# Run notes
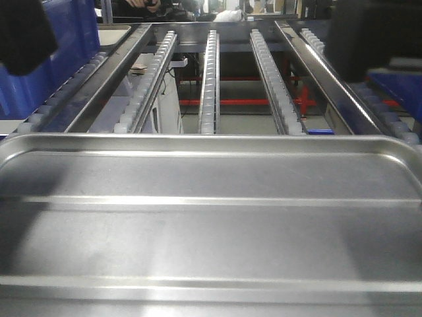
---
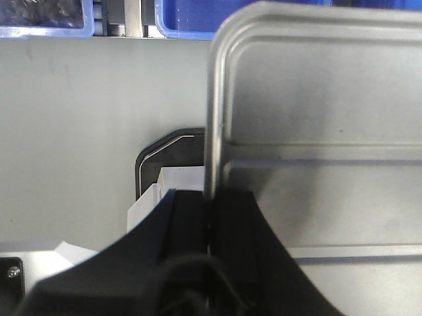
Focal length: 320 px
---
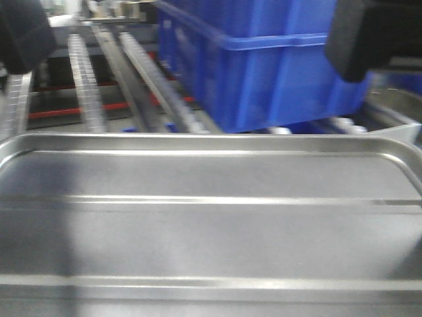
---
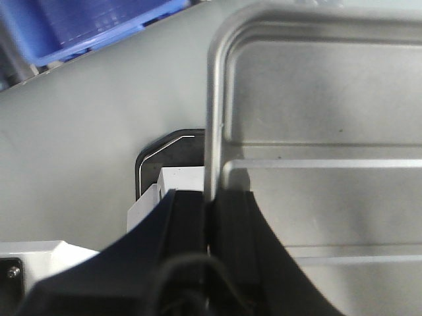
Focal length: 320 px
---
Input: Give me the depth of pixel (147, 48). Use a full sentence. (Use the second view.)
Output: From the lens, pixel (147, 48) is about 97.3 cm away.
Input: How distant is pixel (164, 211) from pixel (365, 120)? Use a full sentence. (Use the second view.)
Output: Measured point to point, pixel (365, 120) and pixel (164, 211) are 8.6 cm apart.
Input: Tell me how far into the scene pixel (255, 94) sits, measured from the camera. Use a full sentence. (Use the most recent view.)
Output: From the lens, pixel (255, 94) is about 13.4 cm away.
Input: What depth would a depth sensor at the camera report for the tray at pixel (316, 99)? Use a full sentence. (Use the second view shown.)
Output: Along the camera's viewing axis, the tray at pixel (316, 99) is 12.5 cm out.
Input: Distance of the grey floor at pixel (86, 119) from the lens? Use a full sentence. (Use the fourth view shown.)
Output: Measured from the camera, the grey floor at pixel (86, 119) is 97.5 cm away.
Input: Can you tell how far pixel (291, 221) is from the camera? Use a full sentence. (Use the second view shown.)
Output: The z-distance from the camera to pixel (291, 221) is 13.7 cm.
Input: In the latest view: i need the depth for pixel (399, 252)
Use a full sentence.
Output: Pixel (399, 252) lies at roughly 17.8 cm from the camera.
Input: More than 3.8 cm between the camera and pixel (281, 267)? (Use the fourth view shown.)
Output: yes
